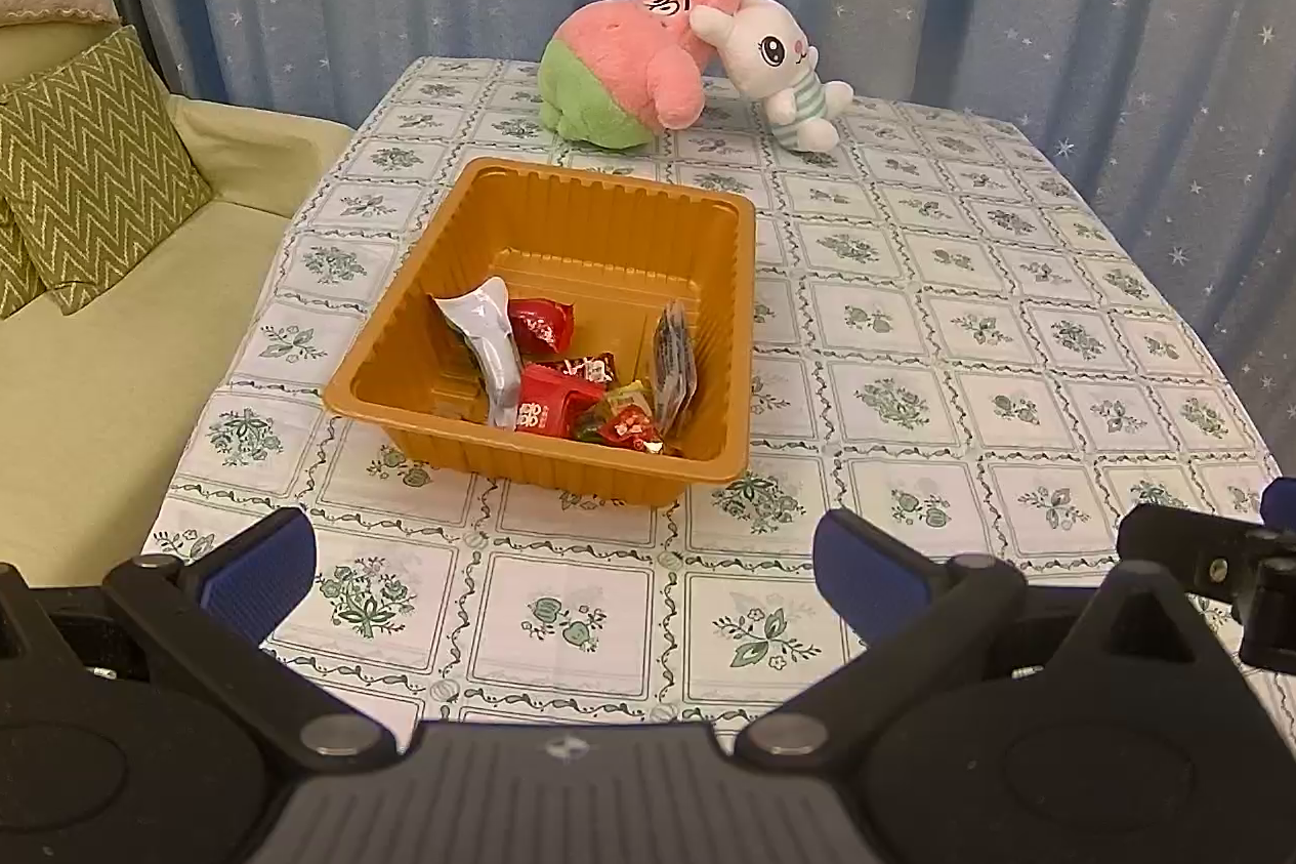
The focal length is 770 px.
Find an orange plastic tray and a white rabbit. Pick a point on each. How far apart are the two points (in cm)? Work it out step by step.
Orange plastic tray: pixel (617, 247), depth ~ 56.6 cm
White rabbit: pixel (765, 48), depth ~ 66.8 cm
Difference in the image plane ~ 25.2 cm
Depth difference = 66.8 - 56.6 = 10.2 cm
Distance = sqrt(difference in the image plane**2 + depth difference**2) = sqrt(25.2**2 + 10.2**2) = 27.2 cm
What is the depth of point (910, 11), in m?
0.80
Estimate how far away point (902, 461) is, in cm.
43.4
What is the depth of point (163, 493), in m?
0.84
